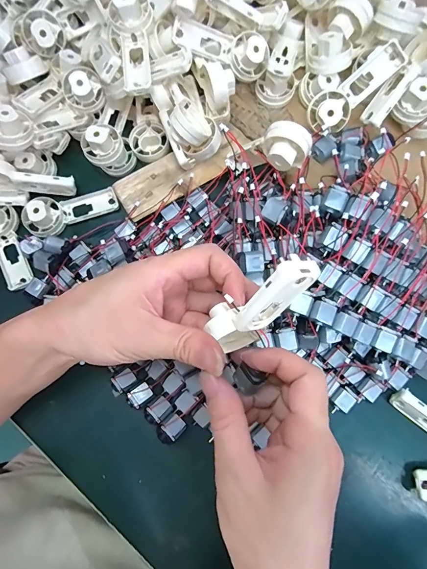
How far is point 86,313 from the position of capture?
20.4cm

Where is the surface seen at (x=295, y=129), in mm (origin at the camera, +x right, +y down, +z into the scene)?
(66, -124, 273)

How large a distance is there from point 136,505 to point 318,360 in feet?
0.684

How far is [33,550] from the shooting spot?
27.2 cm

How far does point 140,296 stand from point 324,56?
11.24 inches

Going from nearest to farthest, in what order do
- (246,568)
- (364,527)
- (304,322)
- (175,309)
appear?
1. (246,568)
2. (175,309)
3. (304,322)
4. (364,527)

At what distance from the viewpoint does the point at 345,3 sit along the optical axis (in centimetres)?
30.2

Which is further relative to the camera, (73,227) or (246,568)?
(73,227)

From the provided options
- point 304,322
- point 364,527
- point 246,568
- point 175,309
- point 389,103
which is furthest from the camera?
point 364,527

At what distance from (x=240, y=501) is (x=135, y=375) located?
165mm

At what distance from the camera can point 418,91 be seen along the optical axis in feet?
0.991

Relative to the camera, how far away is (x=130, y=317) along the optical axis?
202mm

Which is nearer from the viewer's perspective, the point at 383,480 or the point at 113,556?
the point at 113,556

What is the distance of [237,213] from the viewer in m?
0.289

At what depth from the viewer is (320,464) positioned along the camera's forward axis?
0.575 feet

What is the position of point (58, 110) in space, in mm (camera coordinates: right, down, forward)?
(-159, -178, 348)

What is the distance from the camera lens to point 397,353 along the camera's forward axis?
11.17 inches

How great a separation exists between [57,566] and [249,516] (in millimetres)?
220

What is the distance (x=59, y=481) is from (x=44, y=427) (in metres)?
0.097

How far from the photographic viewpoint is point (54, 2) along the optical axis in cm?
35.0

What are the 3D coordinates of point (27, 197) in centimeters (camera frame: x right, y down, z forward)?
(-18.7, -8.8, 34.2)

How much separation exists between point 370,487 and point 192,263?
0.409 m

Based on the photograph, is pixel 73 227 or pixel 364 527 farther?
pixel 364 527
